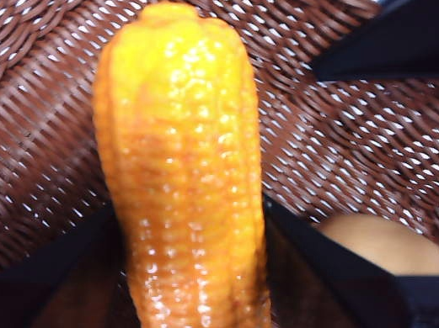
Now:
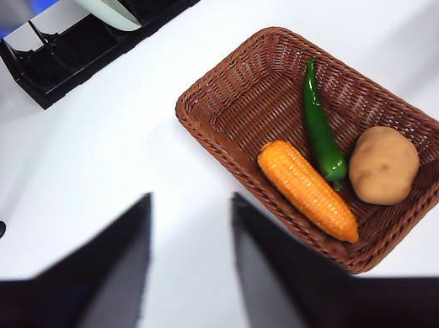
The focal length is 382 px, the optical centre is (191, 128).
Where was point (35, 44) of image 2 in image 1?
out of view
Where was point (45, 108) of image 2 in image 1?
out of view
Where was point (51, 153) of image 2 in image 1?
out of view
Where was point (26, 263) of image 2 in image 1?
out of view
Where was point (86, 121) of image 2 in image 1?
out of view
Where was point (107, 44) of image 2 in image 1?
out of view
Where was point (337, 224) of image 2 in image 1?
out of view
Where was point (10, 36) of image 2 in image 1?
out of view
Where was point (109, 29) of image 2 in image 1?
out of view
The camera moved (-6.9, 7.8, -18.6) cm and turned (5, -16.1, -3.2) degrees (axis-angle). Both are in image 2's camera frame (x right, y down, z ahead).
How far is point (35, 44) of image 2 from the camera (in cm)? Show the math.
Same point in image 1: out of view, so can't triangulate
Depth ≈ 72.4 cm
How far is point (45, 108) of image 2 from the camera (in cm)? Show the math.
Same point in image 1: out of view, so can't triangulate
Depth ≈ 63.6 cm
